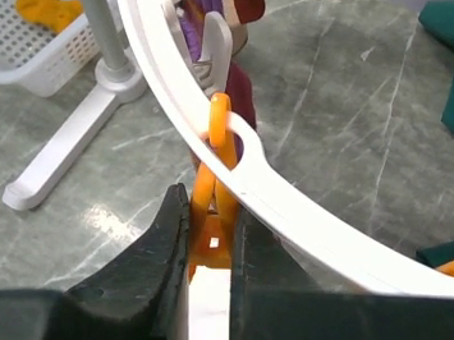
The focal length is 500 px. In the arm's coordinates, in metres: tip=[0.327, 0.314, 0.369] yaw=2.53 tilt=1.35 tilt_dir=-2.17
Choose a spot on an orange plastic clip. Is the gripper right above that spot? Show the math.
Orange plastic clip: pixel (207, 198)
Where the gripper would land: (217, 201)
Gap right in the picture ≈ 0.001 m
Gap up in the picture ≈ -0.008 m
Picture right, in the arm's axes = (cos(yaw), sin(yaw)) = (cos(2.53), sin(2.53)) = (-0.819, 0.574)
Picture up, in the arm's axes = (-sin(yaw), cos(yaw)) = (-0.574, -0.819)
Move = gap right × picture right + gap up × picture up = 0.001 × (-0.819, 0.574) + (-0.008) × (-0.574, -0.819) = (0.004, 0.007) m
Goal = tip + move = (0.327, 0.314) + (0.004, 0.007) = (0.331, 0.321) m
Distance to move = √(0.004² + 0.007²) = 0.008 m
Lined up (within 0.02 m)? 0.008 < 0.02, so yes
